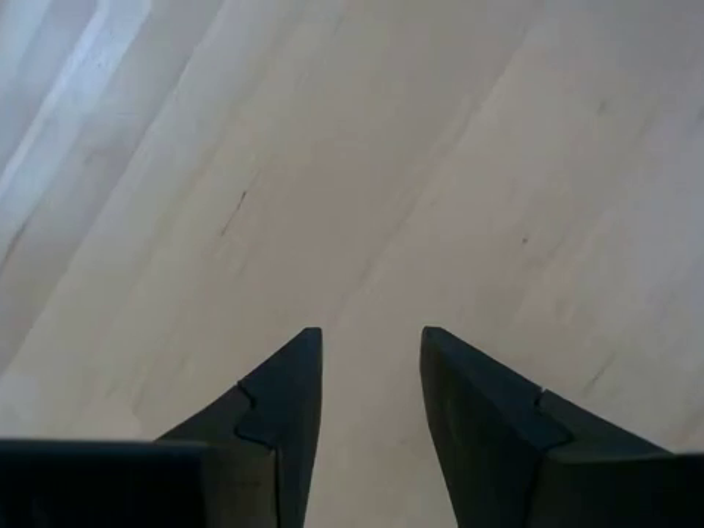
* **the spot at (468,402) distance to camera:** 3.2 inches
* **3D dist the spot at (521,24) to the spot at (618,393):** 4.8 inches
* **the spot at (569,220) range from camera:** 5.7 inches
